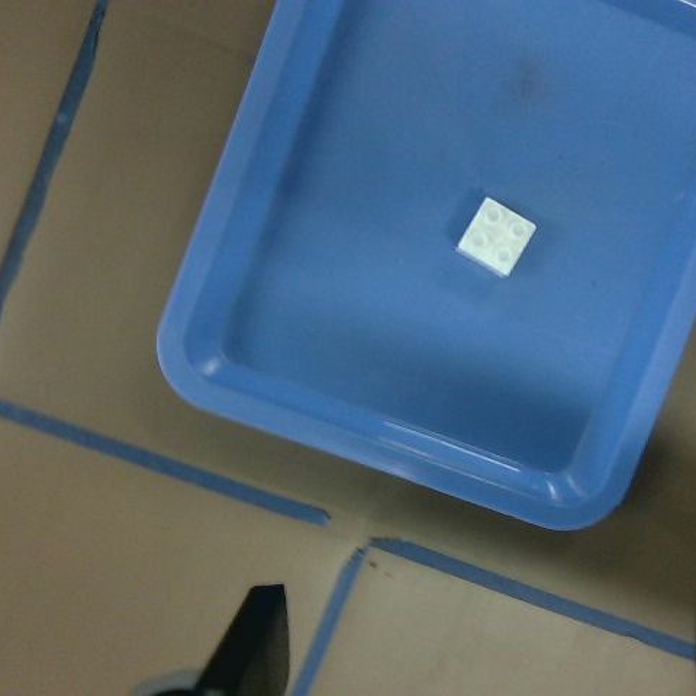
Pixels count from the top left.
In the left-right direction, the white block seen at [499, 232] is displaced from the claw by 2.0 cm to the right.
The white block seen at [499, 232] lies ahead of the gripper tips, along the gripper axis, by 23.5 cm.
